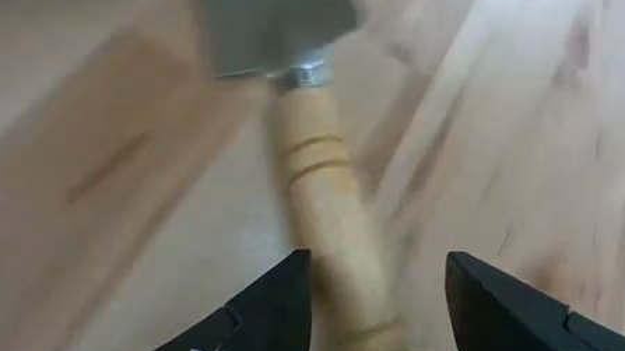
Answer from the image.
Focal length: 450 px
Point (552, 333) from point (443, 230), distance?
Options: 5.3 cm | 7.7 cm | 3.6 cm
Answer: 7.7 cm
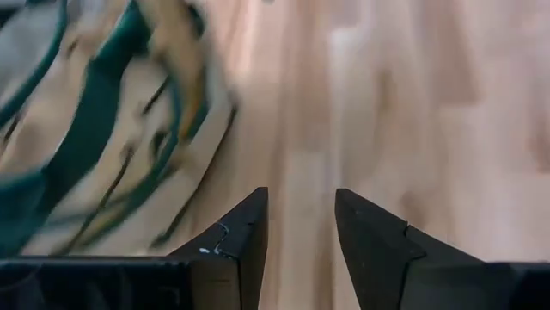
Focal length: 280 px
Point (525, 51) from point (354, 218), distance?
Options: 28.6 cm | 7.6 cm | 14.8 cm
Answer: 28.6 cm
